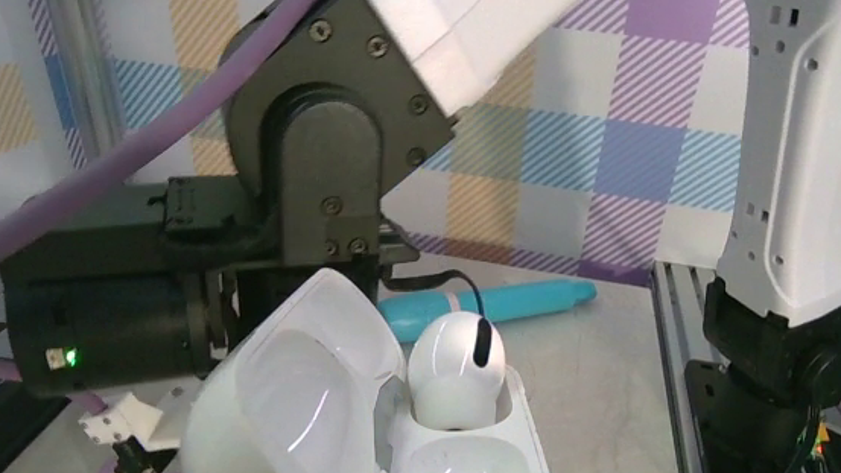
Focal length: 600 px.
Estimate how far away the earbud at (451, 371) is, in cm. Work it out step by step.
Actual size ≈ 1.4 cm
Endpoints: (408, 371), (504, 371)
Apparent size = 504 - 408 = 96 px
Distance from the camera = focal length × actual size / apparent size = 600 × 1.4 / 96 = 8.8 cm
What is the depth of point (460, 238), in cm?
77.7
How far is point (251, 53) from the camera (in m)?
0.164
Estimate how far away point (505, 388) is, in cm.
8.8
